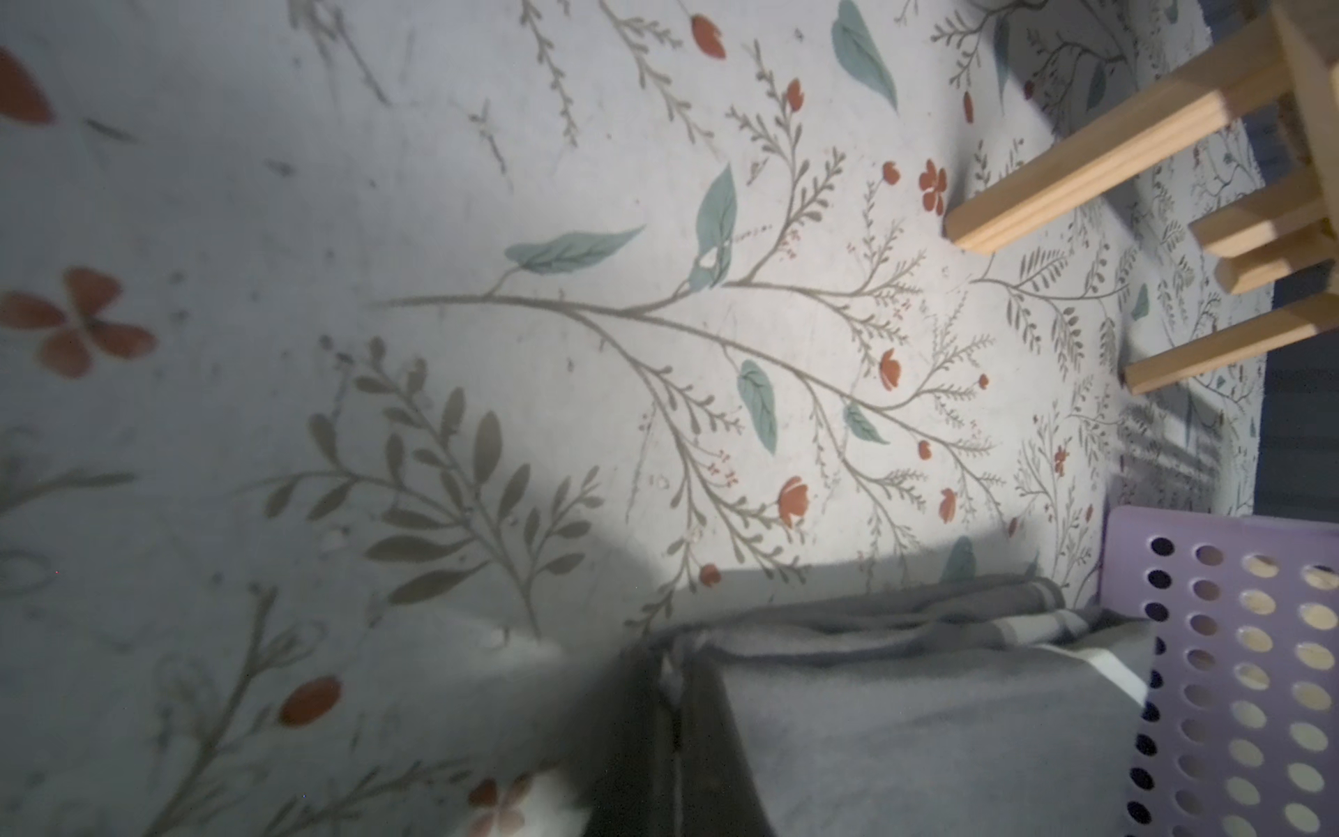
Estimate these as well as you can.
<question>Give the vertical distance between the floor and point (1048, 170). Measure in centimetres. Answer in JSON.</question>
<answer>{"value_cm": 2.7}</answer>
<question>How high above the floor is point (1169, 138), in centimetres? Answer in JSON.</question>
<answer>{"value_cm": 5.0}</answer>
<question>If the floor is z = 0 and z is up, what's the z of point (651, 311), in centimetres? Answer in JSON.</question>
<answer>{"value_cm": 0.0}</answer>
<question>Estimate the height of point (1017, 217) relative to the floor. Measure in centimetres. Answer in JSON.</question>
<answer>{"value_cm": 1.9}</answer>
